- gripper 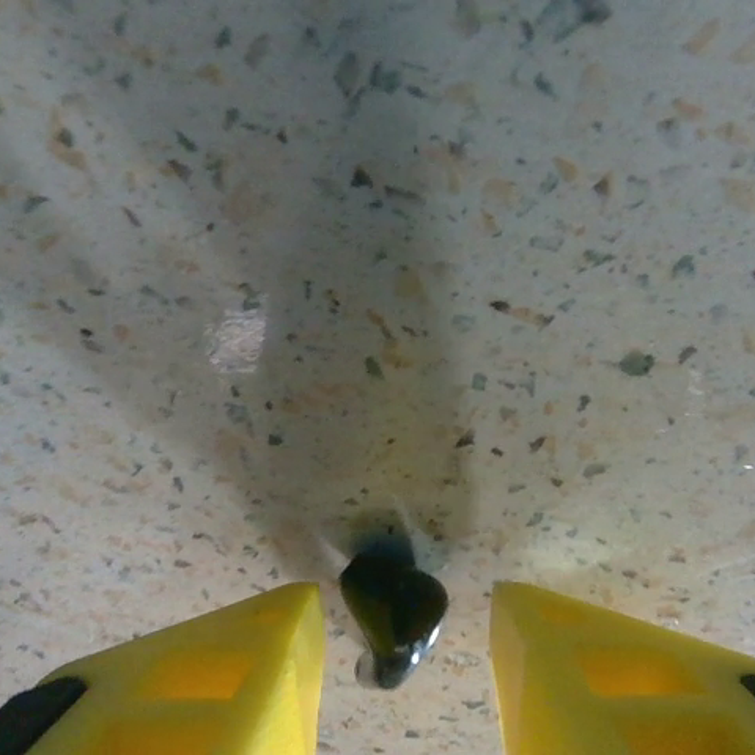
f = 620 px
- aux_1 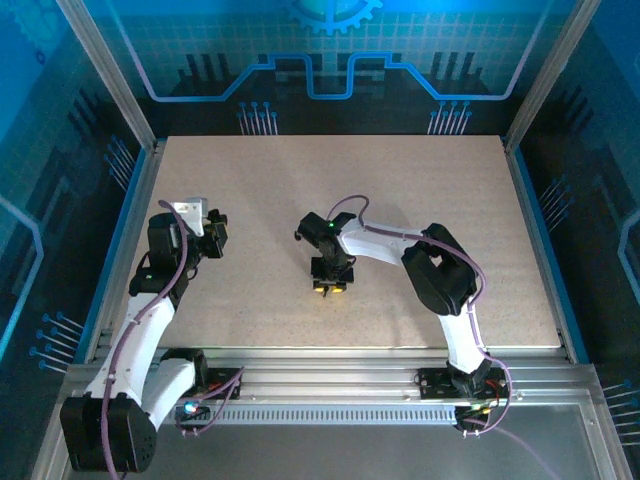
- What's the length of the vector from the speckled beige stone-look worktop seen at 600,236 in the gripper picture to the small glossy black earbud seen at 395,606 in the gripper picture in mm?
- 55 millimeters
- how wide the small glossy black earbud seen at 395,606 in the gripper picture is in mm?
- 13 millimeters
